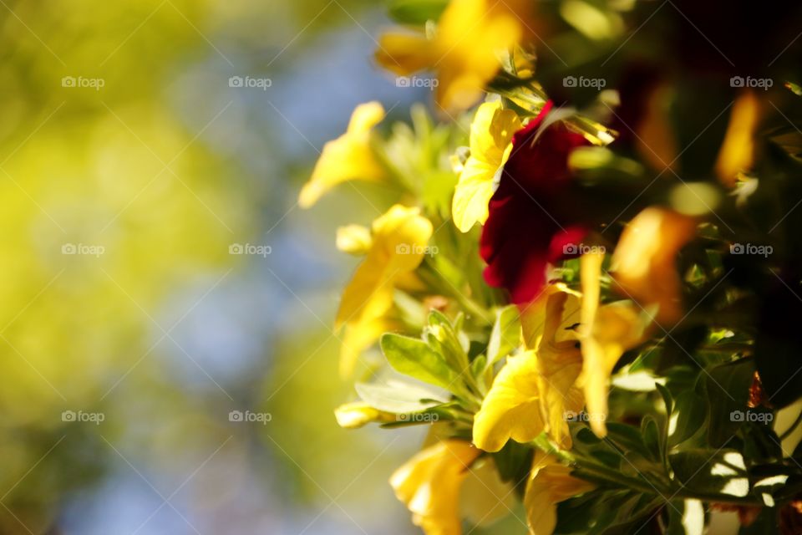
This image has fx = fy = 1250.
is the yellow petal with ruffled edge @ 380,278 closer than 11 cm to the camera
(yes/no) No
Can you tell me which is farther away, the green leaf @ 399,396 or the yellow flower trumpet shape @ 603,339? green leaf
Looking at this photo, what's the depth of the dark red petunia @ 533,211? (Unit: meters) 0.187
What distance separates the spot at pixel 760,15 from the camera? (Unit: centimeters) 15.7
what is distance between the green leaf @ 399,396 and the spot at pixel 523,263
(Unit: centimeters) 4.6
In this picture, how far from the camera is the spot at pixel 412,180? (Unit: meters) 0.273
